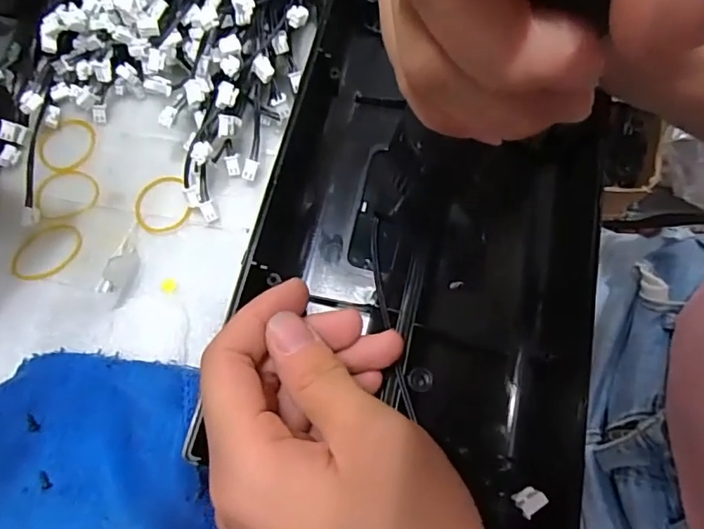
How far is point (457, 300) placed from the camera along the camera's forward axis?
23.9 cm

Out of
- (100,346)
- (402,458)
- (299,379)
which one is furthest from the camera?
(100,346)

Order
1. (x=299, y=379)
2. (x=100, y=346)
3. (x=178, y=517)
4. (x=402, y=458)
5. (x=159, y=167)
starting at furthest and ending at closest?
1. (x=159, y=167)
2. (x=100, y=346)
3. (x=178, y=517)
4. (x=299, y=379)
5. (x=402, y=458)

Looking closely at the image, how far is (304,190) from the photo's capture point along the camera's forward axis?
282 millimetres

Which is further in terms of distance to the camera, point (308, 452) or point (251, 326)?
point (251, 326)

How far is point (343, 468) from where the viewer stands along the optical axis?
15.0 centimetres

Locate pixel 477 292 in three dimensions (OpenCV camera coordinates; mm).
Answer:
(56, 12, 242)

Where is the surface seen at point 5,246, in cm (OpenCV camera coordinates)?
(-16.7, -0.9, 26.3)

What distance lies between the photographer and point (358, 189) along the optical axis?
0.26m

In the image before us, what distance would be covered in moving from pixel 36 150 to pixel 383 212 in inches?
7.18

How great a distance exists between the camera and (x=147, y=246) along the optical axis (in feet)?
0.86

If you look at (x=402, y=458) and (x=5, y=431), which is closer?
(x=402, y=458)

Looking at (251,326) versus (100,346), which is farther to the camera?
(100,346)

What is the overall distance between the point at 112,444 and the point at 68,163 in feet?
0.47

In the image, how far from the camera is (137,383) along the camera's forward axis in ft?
0.76

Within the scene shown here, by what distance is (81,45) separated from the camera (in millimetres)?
277

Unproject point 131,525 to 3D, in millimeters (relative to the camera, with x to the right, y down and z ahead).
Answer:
(-85, 101, 211)

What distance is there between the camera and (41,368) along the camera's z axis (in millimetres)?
228

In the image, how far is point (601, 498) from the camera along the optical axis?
14.61 inches

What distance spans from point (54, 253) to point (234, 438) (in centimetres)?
15.9

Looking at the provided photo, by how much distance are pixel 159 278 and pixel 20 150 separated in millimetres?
104

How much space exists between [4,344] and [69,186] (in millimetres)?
81

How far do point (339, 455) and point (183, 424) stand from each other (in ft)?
0.31
